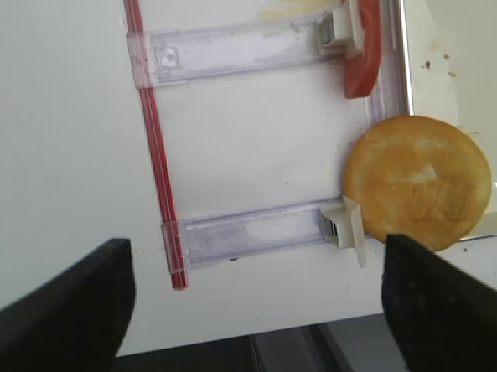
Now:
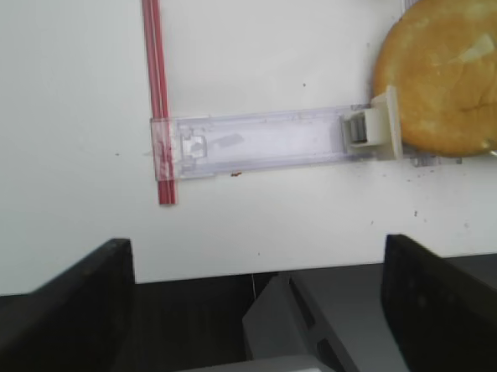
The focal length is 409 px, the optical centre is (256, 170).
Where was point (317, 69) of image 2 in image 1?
[296, 169]
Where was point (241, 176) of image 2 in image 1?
[239, 260]
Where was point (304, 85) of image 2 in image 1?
[287, 183]
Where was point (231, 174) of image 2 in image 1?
[230, 259]
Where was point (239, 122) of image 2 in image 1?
[234, 218]
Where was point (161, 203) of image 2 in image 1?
[174, 287]
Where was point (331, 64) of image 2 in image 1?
[308, 164]
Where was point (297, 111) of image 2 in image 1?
[282, 204]
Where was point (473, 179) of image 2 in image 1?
hidden
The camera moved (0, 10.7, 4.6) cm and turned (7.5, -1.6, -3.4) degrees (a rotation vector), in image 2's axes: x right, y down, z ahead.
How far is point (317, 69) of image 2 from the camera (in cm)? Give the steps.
Same point in image 1: (296, 169)
Lens distortion: small
Corrected for the turn = (296, 169) rotated by (-7.5, 1.6, 3.4) degrees = (306, 226)
Disparity in y = 226 - 69 = 157 px
Pixels from centre = 226 - 170 = 56 px
Depth = (focal length * move down - pixels from centre * move ahead) / disparity = (409 * 10.7 - 56 * 4.6) / 157 = (4376.3 - 257.6) / 157 = 4118.7 / 157 = 26.2 cm
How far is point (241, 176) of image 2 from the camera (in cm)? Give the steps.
Same point in image 1: (239, 260)
Lens distortion: small
Corrected for the turn = (239, 260) rotated by (-7.5, 1.6, 3.4) degrees = (243, 317)
Disparity in y = 317 - 176 = 141 px
Pixels from centre = 317 - 170 = 147 px
Depth = (focal length * move down - pixels from centre * move ahead) / disparity = (409 * 10.7 - 147 * 4.6) / 141 = (4376.3 - 676.2) / 141 = 3700.1 / 141 = 26.2 cm
